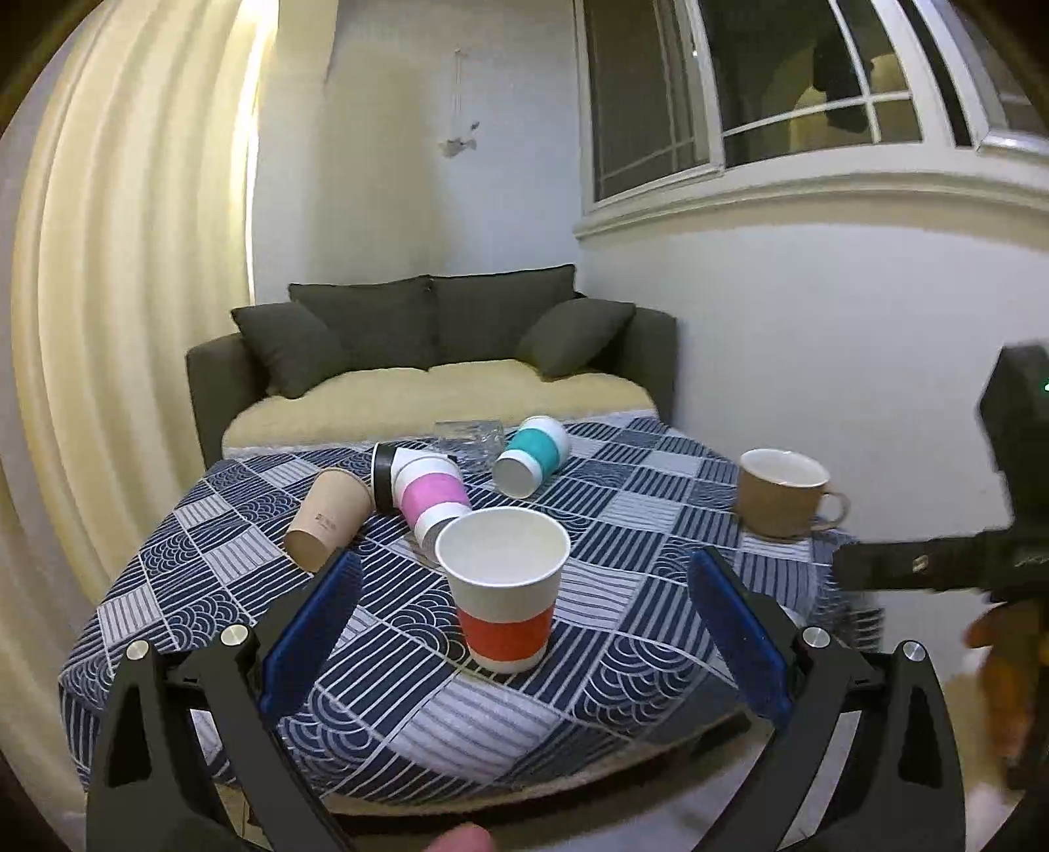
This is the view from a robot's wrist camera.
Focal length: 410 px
Query: Is the brown cup at (x=781, y=492)'s pixel x-coordinate greater than half the image width?
Result: yes
Query: Which appears later when sweeping across the photo from left to right, the teal-banded cup at (x=541, y=445) or the brown cup at (x=781, y=492)?
Result: the brown cup
